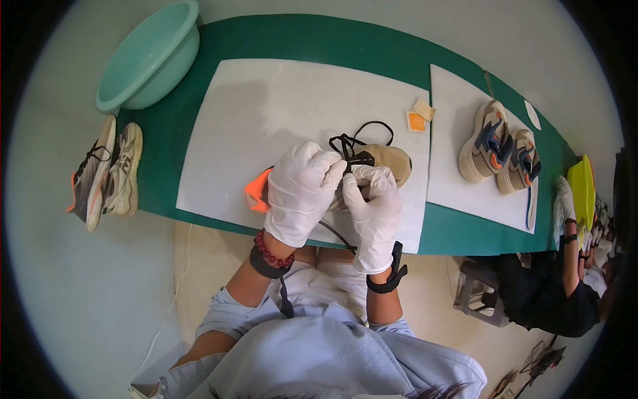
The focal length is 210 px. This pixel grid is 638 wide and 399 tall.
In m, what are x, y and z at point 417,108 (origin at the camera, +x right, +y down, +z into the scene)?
(0.217, -0.196, 0.377)

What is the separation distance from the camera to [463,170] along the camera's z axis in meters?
0.36

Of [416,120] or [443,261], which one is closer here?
[416,120]

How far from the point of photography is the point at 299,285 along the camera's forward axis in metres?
0.48

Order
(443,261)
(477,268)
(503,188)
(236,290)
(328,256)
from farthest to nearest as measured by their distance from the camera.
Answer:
(443,261) > (477,268) > (328,256) > (503,188) > (236,290)

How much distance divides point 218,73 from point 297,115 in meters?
0.24

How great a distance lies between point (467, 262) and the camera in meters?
0.95

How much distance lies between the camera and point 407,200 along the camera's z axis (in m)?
0.38

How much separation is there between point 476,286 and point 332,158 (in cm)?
160.0

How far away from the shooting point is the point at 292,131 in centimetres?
37.9

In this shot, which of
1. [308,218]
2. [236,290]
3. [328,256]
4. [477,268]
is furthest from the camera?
[477,268]

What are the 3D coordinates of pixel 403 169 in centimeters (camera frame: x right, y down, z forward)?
(13.8, -4.7, 30.8)

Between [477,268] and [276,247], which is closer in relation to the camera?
[276,247]

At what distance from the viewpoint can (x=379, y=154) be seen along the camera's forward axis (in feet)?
1.02

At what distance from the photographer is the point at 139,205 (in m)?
0.37

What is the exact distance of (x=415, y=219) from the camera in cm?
37.3

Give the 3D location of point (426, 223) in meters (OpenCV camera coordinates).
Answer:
(0.221, 0.051, 0.373)

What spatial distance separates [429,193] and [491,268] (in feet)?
2.57

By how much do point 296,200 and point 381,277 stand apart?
7.32 inches

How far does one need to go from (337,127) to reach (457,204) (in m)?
0.31

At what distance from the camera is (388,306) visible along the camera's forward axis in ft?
1.00

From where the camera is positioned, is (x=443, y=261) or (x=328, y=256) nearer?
(x=328, y=256)

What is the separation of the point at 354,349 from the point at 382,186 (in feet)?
0.73
